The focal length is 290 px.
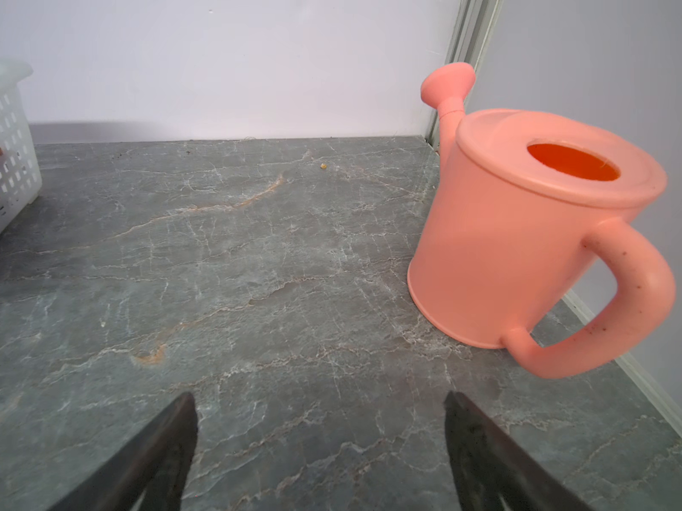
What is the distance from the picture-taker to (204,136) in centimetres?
39.3

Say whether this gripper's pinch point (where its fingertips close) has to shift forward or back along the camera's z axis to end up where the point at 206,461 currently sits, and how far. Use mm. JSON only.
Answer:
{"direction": "forward", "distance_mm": 48}

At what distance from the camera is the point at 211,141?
1.258ft

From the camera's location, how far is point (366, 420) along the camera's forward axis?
166 millimetres

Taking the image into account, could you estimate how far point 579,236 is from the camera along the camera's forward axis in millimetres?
138

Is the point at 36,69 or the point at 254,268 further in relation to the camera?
the point at 36,69

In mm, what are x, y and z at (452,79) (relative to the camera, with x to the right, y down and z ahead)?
(74, -111, 198)

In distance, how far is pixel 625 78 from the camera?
0.828ft

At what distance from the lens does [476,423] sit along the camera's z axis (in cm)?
8.3

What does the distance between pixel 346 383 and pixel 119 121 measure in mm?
428

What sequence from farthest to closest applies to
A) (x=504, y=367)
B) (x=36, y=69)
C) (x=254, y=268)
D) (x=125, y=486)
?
(x=36, y=69) > (x=254, y=268) > (x=504, y=367) > (x=125, y=486)

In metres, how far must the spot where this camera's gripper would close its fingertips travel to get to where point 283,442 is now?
0.08

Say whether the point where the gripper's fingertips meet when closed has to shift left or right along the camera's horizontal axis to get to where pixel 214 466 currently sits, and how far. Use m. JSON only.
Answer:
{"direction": "left", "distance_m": 0.058}

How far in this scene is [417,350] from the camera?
198mm

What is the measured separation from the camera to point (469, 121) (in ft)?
0.55

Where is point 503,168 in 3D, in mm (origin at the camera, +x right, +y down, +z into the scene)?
(75, -38, 140)

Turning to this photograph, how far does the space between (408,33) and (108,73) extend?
0.38 meters

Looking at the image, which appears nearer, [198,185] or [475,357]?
[475,357]

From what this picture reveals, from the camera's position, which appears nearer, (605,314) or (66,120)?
(605,314)

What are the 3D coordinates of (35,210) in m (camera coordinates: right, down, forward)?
(-0.298, -0.041, 0.255)

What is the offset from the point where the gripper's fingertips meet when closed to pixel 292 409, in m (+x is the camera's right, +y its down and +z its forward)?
(-0.021, 0.034, 0.069)

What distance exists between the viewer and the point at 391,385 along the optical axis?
181 millimetres

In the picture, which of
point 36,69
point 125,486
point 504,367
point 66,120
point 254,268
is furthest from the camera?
point 66,120

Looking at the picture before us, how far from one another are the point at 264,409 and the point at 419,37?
0.44 m

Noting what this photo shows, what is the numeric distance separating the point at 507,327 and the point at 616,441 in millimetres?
75

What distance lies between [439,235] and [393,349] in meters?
0.08

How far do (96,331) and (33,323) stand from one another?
0.05m
